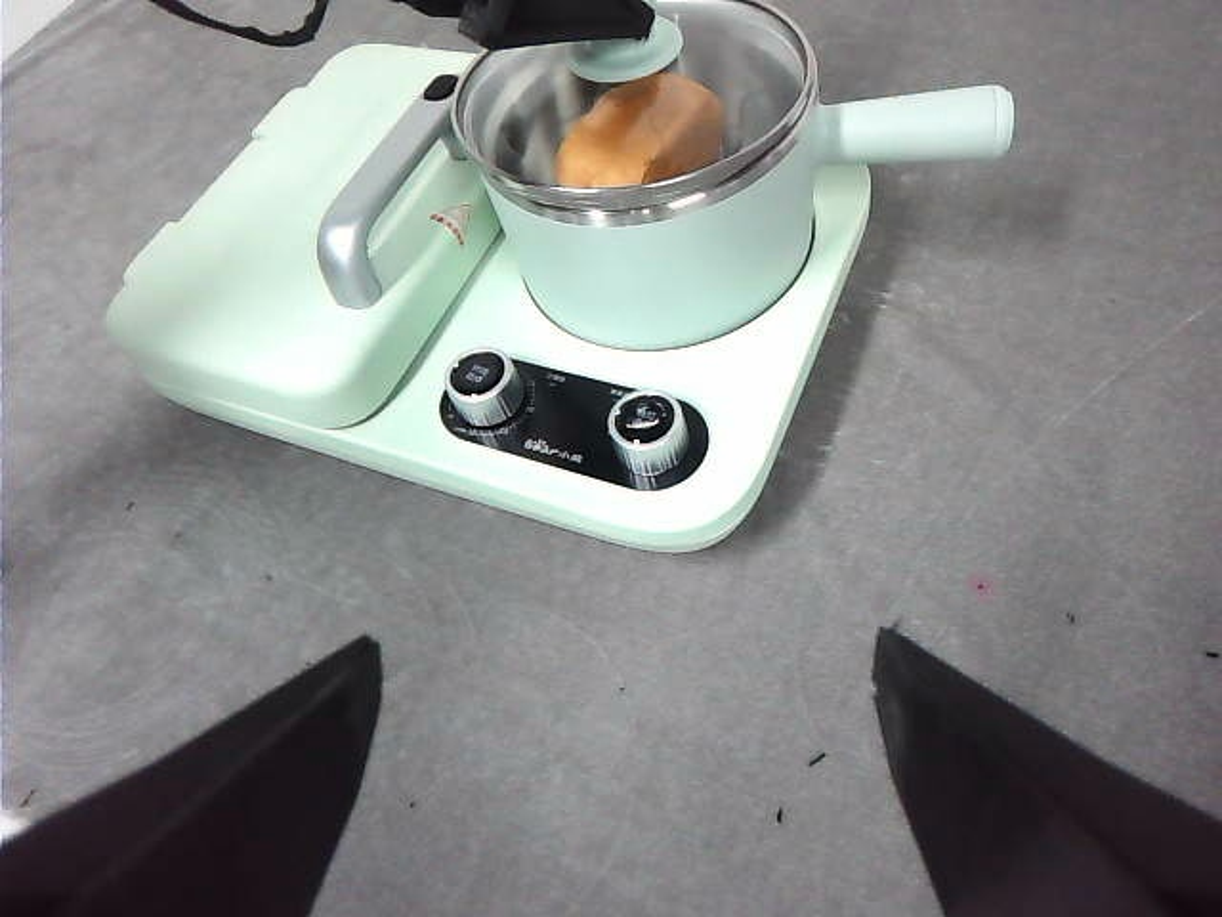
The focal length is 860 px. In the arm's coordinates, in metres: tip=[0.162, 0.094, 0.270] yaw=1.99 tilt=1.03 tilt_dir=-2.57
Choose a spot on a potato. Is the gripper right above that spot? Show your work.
Potato: pixel (638, 130)
Where the gripper would land: below the picture
Gap right in the picture ≈ -0.020 m
Gap up in the picture ≈ 0.286 m
Picture right, in the arm's axes = (cos(yaw), sin(yaw)) = (cos(1.99), sin(1.99)) = (-0.407, 0.913)
Picture up, in the arm's axes = (-sin(yaw), cos(yaw)) = (-0.913, -0.407)
Move = gap right × picture right + gap up × picture up = -0.020 × (-0.407, 0.913) + 0.286 × (-0.913, -0.407) = (-0.253, -0.135) m
Goal = tip + move = (0.162, 0.094) + (-0.253, -0.135) = (-0.091, -0.041) m
Length of the move = √((-0.253)² + (-0.135)²) = 0.287 m
Lined up (within 0.02 m)? 0.287 ≥ 0.02, so no
